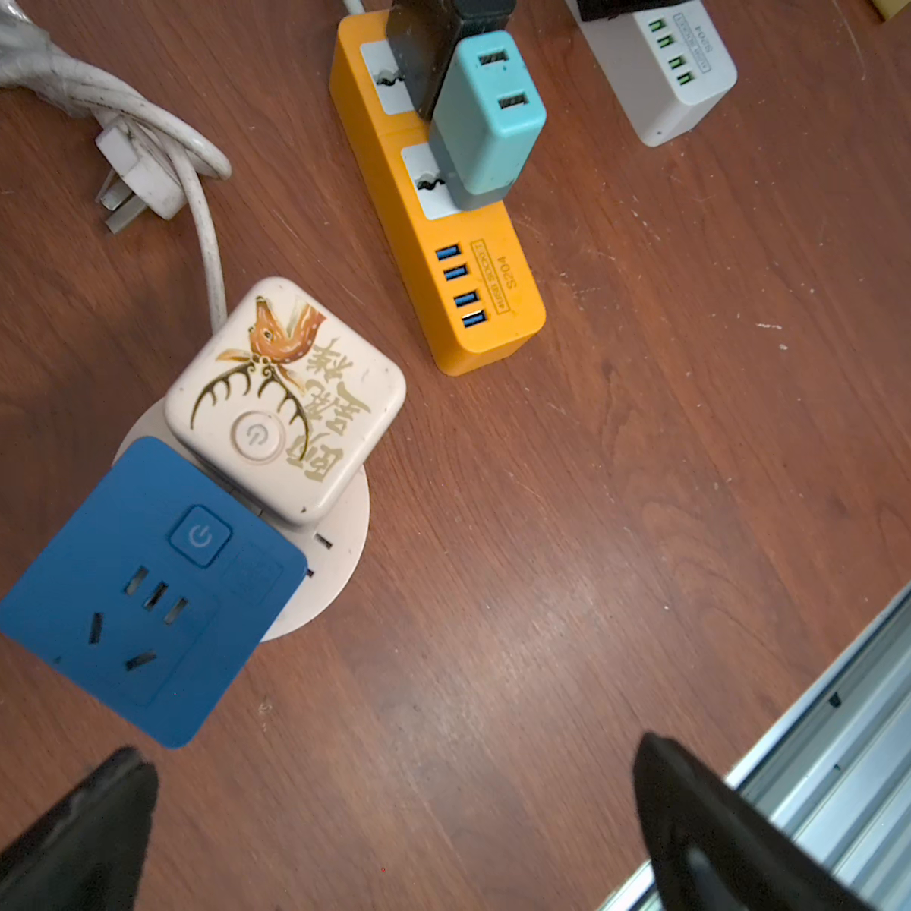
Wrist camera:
* **claw alignment to the cream plug at (287, 395) (cm):** left 3, up 4
* **fingertip-to-black plug at (426, 48) distance (cm):** 24
* **gripper lateral delta to the teal charger at (487, 118) (cm):** right 3
* **the orange power strip at (473, 260) left-right relation to gripper:** right
* **the round white socket at (337, 551) from gripper fingertips (cm):** 11
* **end effector lateral offset to the blue plug at (148, 593) (cm):** left 7
